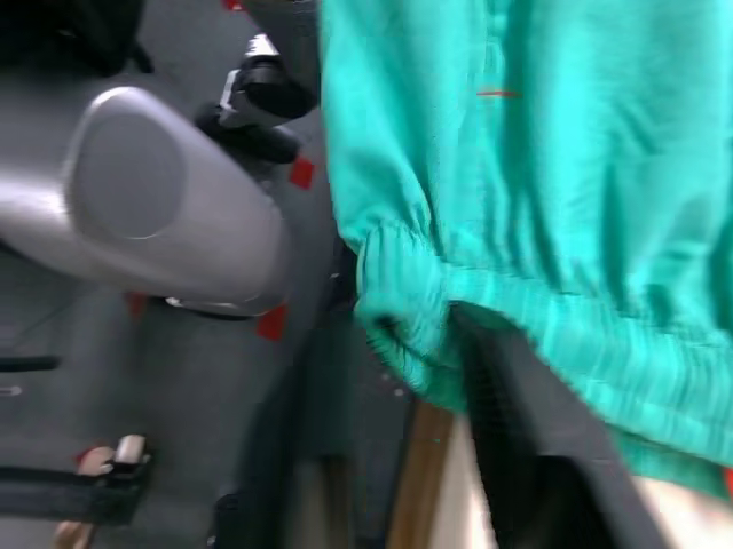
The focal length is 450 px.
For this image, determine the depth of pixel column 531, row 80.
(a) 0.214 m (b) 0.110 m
b
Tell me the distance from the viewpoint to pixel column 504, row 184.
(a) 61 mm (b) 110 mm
b
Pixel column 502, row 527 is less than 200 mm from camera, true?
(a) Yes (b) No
a
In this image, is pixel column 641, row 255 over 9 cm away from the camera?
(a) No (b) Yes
b
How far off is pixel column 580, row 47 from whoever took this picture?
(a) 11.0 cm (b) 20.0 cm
a
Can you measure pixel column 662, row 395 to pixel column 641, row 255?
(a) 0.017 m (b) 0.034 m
b
